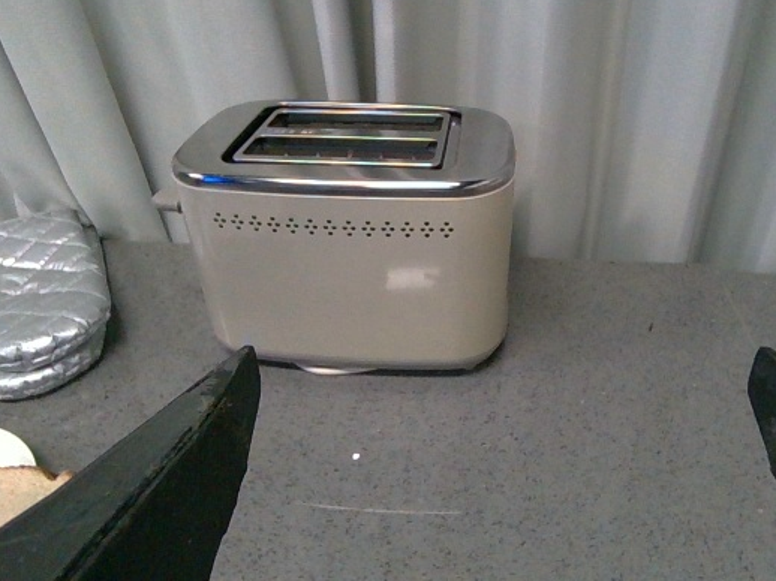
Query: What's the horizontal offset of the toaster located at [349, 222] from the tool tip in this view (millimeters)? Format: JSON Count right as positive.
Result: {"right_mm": -73}
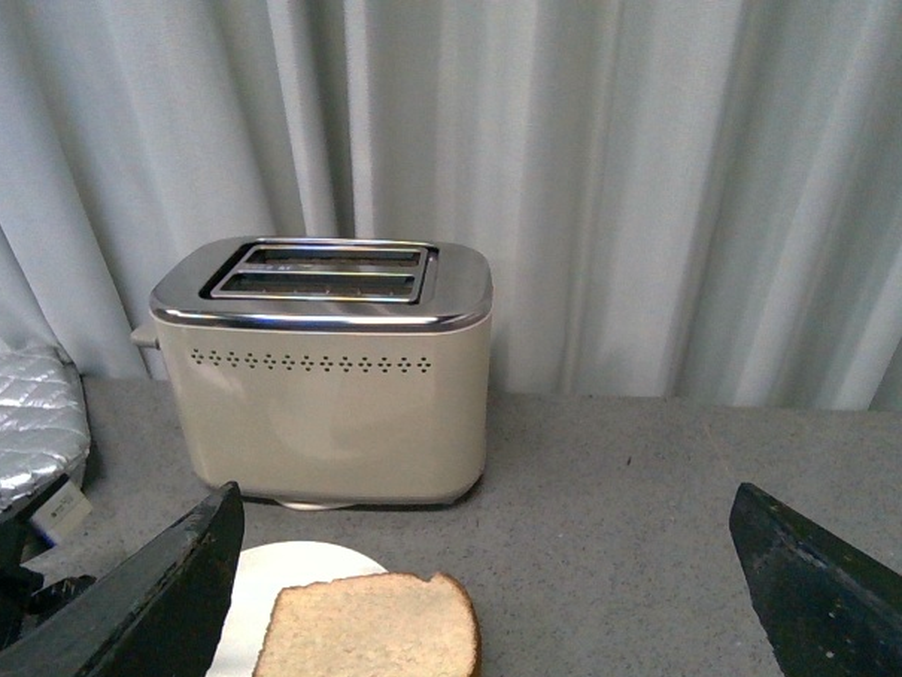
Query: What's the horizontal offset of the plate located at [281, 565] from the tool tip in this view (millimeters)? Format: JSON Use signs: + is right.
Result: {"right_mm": -115}
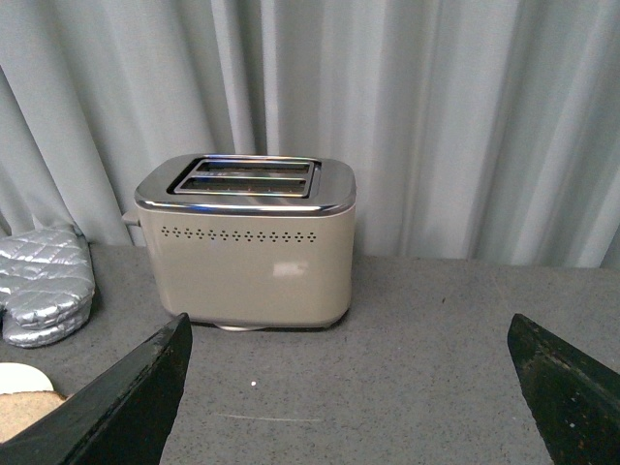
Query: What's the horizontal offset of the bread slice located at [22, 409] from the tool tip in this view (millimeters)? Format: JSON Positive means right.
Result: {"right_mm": -302}
